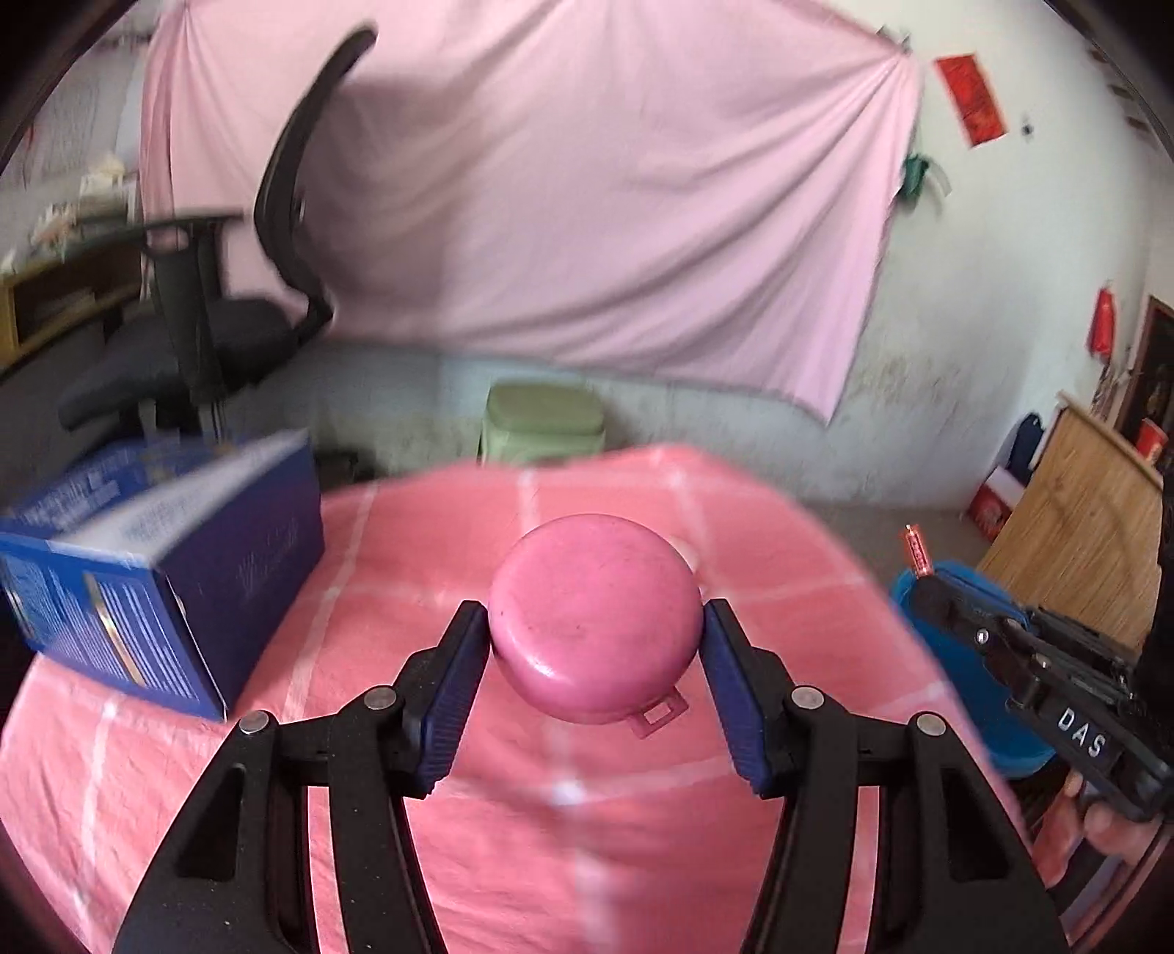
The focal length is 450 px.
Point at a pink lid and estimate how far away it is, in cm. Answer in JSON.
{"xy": [593, 624], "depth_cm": 9.3}
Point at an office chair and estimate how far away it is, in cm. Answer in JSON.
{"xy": [221, 323], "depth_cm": 47.8}
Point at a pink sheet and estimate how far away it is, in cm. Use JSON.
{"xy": [588, 206], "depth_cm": 77.0}
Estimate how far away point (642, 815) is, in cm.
12.1
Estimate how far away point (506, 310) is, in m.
0.874
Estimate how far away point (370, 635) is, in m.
0.162
